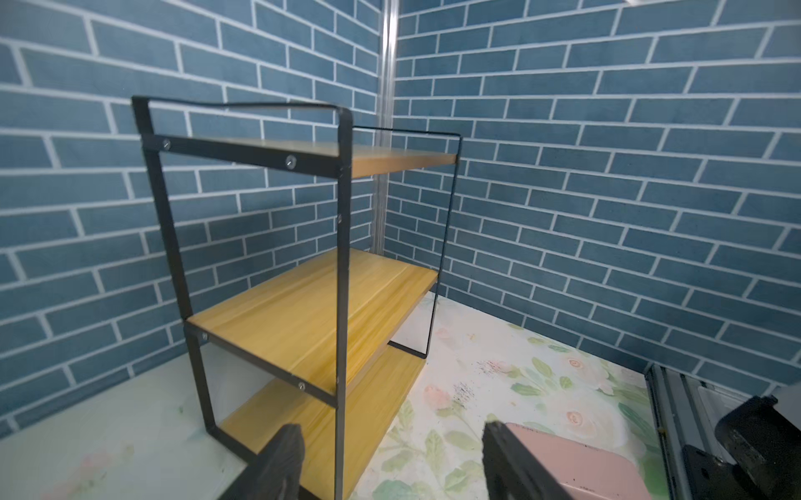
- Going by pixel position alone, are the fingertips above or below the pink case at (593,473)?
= above
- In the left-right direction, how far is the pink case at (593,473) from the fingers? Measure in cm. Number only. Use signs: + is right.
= 25.3
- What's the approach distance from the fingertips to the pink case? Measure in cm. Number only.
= 14.0
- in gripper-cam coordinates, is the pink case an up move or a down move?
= down
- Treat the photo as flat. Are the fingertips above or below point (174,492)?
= above
